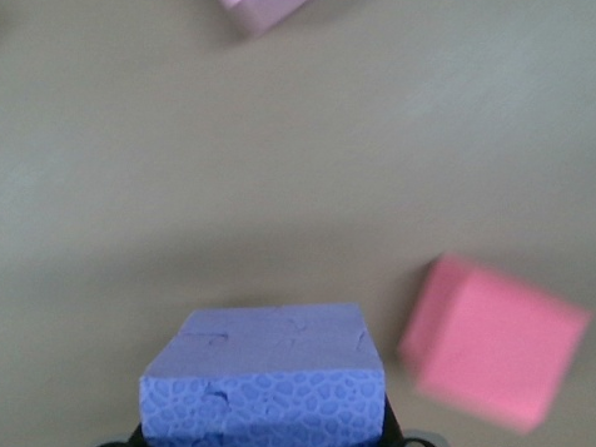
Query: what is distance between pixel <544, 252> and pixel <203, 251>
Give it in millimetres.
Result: 200 mm
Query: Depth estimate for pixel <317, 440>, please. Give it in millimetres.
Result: 118 mm
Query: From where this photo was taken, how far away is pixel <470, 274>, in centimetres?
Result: 22.3 cm
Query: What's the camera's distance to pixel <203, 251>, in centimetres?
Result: 29.5 cm
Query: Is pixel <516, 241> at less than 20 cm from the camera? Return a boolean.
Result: false
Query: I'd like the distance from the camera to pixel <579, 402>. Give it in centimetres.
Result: 28.1 cm
